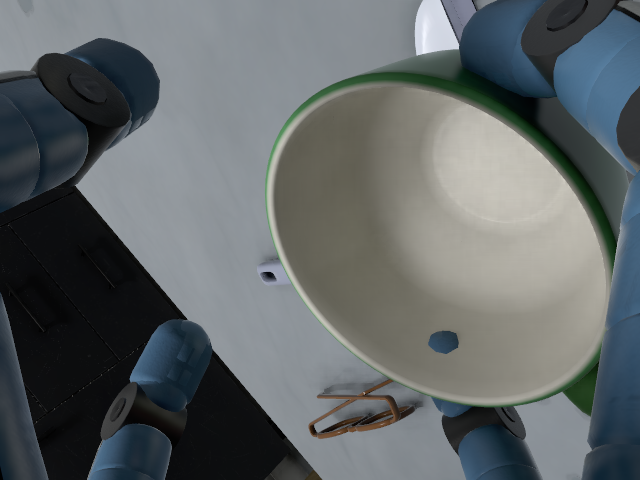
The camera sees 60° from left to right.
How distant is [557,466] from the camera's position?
1.241 feet

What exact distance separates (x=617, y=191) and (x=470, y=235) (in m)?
0.070

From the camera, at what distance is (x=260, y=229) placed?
18.40 inches

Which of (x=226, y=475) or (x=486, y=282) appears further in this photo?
(x=226, y=475)

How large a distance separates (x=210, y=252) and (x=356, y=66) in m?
0.278

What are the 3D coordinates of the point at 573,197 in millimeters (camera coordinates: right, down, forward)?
(70, -12, 152)

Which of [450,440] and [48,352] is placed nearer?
[450,440]

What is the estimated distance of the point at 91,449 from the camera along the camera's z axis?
1399 millimetres

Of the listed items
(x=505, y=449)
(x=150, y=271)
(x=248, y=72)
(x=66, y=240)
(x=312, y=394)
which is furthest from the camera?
(x=66, y=240)

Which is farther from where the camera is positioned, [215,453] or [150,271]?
[215,453]

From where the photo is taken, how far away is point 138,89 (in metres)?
0.103

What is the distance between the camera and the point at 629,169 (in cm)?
7.2

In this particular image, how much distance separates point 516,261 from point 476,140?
3.8 centimetres

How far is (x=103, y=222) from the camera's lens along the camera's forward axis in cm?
207.4

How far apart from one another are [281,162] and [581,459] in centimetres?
33.0

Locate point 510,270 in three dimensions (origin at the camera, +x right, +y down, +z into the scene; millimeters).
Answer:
(57, 9, 166)

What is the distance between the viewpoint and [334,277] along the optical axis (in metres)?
0.166

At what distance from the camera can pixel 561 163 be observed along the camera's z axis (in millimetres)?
96

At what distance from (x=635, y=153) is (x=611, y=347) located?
0.023 m

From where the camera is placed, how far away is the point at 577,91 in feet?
0.258

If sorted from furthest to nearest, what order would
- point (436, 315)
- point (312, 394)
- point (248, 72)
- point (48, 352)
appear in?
point (48, 352), point (312, 394), point (248, 72), point (436, 315)

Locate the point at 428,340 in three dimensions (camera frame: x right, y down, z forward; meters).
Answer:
(0.032, 0.029, 0.161)

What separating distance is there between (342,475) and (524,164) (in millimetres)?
517
